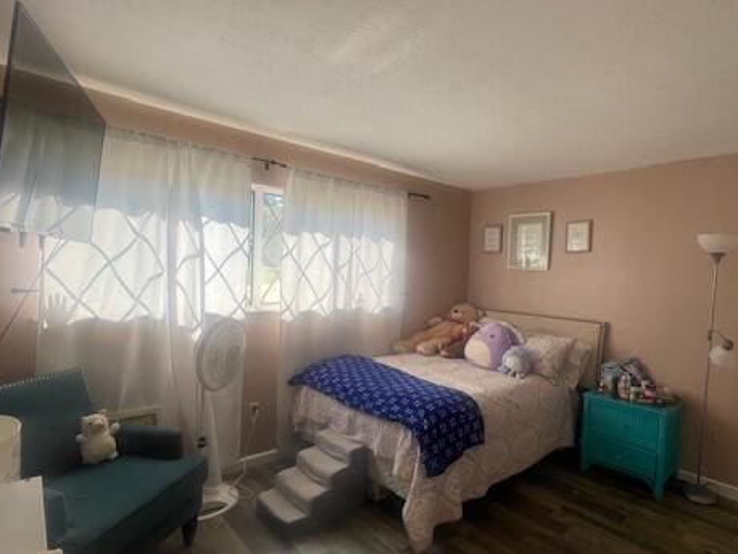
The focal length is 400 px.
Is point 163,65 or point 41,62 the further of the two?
point 163,65

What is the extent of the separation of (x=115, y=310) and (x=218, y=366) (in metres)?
0.65

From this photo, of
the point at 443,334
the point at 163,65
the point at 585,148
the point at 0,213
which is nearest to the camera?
the point at 0,213

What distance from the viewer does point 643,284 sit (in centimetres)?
278

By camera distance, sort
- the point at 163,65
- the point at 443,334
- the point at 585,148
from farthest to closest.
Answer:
the point at 443,334, the point at 585,148, the point at 163,65

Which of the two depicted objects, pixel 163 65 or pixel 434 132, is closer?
pixel 163 65

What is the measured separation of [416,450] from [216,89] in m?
2.18

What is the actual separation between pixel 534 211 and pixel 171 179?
9.49 feet

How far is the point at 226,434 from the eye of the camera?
2821 millimetres

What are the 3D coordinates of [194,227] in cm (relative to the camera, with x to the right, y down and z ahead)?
(-104, -29, 266)

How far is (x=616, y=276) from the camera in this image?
2.96m

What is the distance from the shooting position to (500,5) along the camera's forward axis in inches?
52.7

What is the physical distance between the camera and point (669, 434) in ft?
7.72

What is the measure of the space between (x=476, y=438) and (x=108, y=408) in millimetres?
2117

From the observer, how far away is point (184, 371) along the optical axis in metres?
2.63

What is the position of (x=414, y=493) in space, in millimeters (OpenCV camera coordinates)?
(255, 1138, 2008)

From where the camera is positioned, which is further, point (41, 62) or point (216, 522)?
point (216, 522)

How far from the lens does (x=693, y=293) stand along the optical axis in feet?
8.26

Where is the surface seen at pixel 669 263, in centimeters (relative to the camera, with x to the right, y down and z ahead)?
(223, -10, 265)

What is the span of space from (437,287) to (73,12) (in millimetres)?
3096

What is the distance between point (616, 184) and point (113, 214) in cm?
347

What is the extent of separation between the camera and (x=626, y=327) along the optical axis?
2.88 meters

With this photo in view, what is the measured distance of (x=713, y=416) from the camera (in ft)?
7.86
